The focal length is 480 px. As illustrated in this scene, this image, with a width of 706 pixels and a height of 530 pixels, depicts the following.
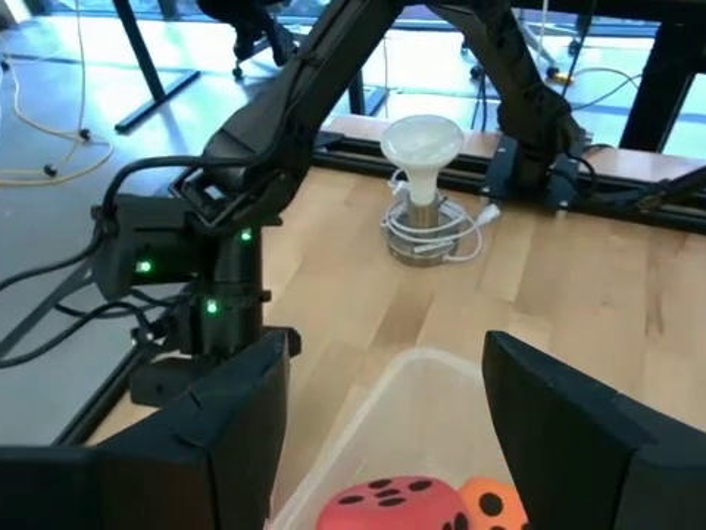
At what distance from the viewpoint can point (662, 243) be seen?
66.0cm

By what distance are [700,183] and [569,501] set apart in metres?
0.717

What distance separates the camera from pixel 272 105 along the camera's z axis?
1.214 ft

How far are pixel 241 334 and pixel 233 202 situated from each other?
0.353ft

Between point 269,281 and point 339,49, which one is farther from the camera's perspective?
point 269,281

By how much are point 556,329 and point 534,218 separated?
19.9cm

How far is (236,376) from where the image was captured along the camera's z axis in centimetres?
8.3

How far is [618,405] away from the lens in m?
0.073

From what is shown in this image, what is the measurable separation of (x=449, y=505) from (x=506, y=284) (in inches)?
13.70

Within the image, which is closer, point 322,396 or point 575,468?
point 575,468

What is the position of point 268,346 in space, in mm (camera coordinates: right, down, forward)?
(-17, 16, 94)

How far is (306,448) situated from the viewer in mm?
472

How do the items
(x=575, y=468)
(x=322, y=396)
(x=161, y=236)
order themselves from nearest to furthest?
1. (x=575, y=468)
2. (x=161, y=236)
3. (x=322, y=396)

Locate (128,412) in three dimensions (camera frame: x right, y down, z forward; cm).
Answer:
(-25.1, 16.5, 51.9)

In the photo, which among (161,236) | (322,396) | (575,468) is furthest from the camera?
(322,396)

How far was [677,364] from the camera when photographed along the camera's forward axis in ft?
1.735

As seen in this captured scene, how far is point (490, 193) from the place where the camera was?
28.44 inches

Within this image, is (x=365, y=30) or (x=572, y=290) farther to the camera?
(x=572, y=290)

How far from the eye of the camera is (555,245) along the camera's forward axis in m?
0.665

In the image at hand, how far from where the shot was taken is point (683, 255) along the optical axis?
2.110ft

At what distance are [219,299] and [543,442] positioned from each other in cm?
32.6

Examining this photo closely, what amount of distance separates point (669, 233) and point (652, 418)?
728mm

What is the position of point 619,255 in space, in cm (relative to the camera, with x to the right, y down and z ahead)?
(35.6, -1.3, 64.7)
